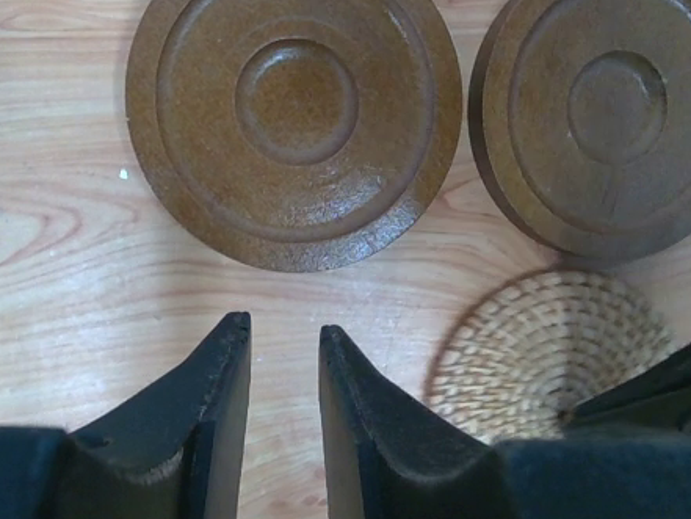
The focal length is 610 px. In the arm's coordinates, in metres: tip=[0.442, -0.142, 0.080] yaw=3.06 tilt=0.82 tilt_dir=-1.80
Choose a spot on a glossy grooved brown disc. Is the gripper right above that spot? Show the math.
Glossy grooved brown disc: at (295, 74)
Spot straight below the gripper: (255, 298)
Gap right in the picture ~ 0.010 m
Gap up in the picture ~ 0.074 m
Picture right, in the arm's axes = (cos(yaw), sin(yaw)) = (cos(3.06), sin(3.06)) = (-0.997, 0.082)
Picture up, in the arm's axes = (-sin(yaw), cos(yaw)) = (-0.082, -0.997)
Move = gap right * picture right + gap up * picture up = 0.010 * (-0.997, 0.082) + 0.074 * (-0.082, -0.997) = (-0.016, -0.073) m
Goal = tip + move = (0.442, -0.142) + (-0.016, -0.073) = (0.426, -0.215) m
Length of the move = sqrt((-0.016)**2 + (-0.073)**2) = 0.075 m
Lined up (within 0.02 m)? 0.075 >= 0.02, so no
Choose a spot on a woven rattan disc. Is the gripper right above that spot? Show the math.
Woven rattan disc: at (555, 337)
Spot straight below the gripper: (255, 298)
Gap right in the picture ~ 0.116 m
Gap up in the picture ~ -0.016 m
Picture right, in the arm's axes = (cos(yaw), sin(yaw)) = (cos(3.06), sin(3.06)) = (-0.997, 0.082)
Picture up, in the arm's axes = (-sin(yaw), cos(yaw)) = (-0.082, -0.997)
Move = gap right * picture right + gap up * picture up = 0.116 * (-0.997, 0.082) + (-0.016) * (-0.082, -0.997) = (-0.114, 0.025) m
Goal = tip + move = (0.442, -0.142) + (-0.114, 0.025) = (0.328, -0.117) m
Length of the move = sqrt((-0.114)**2 + 0.025**2) = 0.117 m
Lined up (within 0.02 m)? 0.117 >= 0.02, so no
